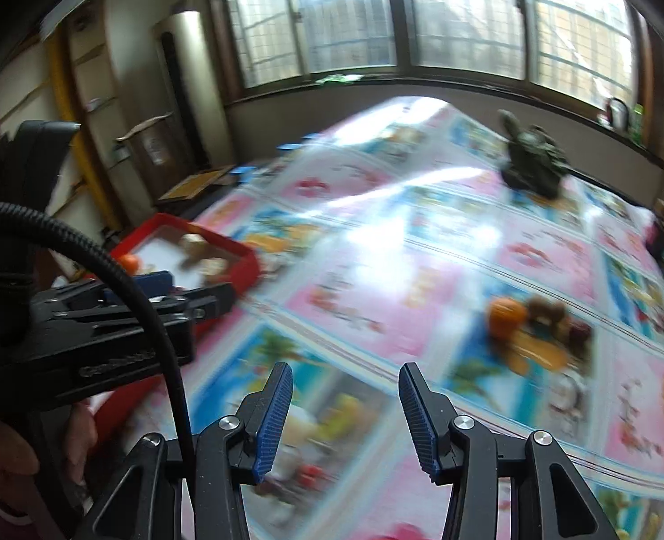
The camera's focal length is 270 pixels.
I'd like the distance from the camera to the spot at [319, 141]. (Unit: cm) Reply in plain English. -> Close to 45.0 centimetres.
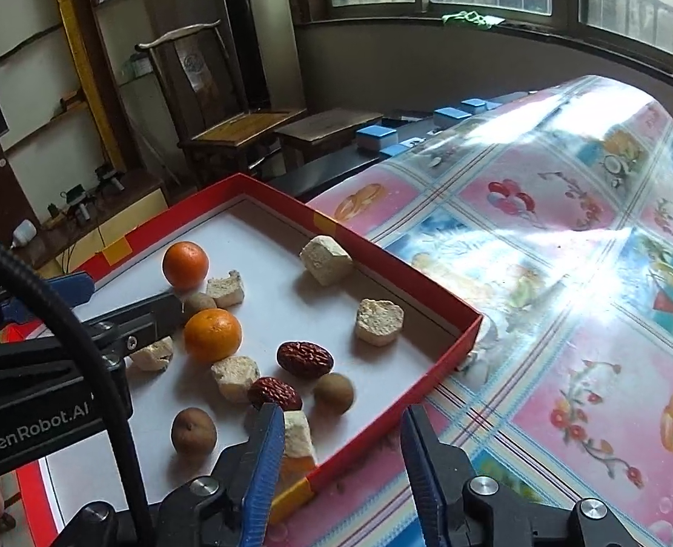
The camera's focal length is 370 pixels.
I'd like the distance from the camera to the spot at [329, 54]. (Unit: cm) Reply in plain English. -> Close to 167.0 centimetres.
